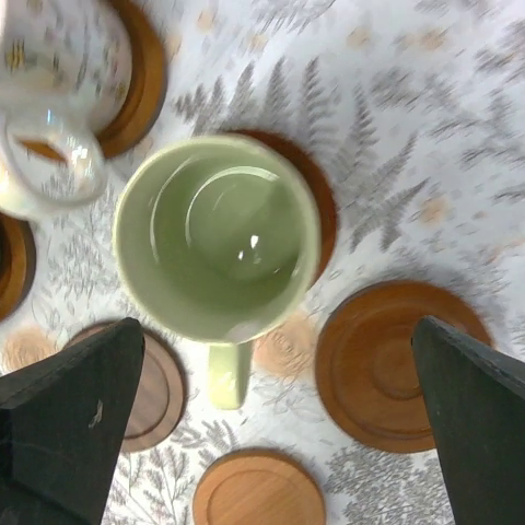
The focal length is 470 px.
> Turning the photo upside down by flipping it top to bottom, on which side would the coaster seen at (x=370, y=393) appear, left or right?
Right
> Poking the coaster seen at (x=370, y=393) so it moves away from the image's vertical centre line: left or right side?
Left
